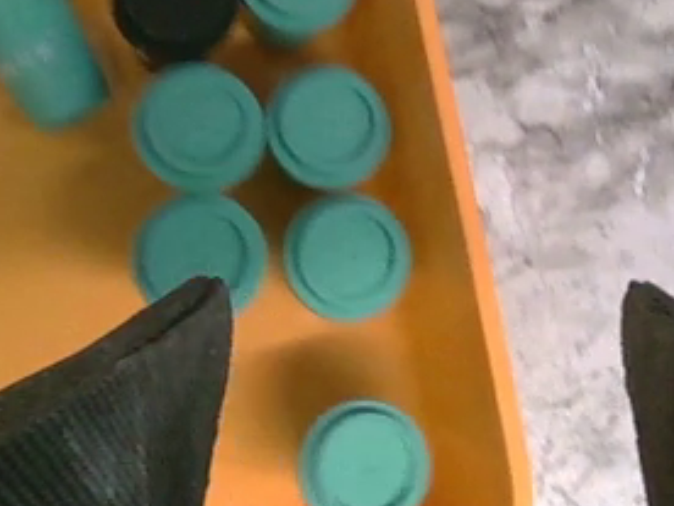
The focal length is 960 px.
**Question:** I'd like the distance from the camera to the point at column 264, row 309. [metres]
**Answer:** roughly 0.307 metres

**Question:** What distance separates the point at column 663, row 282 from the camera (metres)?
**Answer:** roughly 0.337 metres

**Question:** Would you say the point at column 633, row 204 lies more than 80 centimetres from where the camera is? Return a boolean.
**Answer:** false

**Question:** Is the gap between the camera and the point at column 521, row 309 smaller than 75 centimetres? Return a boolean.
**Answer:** true

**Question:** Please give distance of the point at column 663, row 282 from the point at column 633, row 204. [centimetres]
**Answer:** roughly 3.0 centimetres

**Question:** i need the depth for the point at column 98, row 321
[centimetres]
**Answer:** roughly 29.9 centimetres

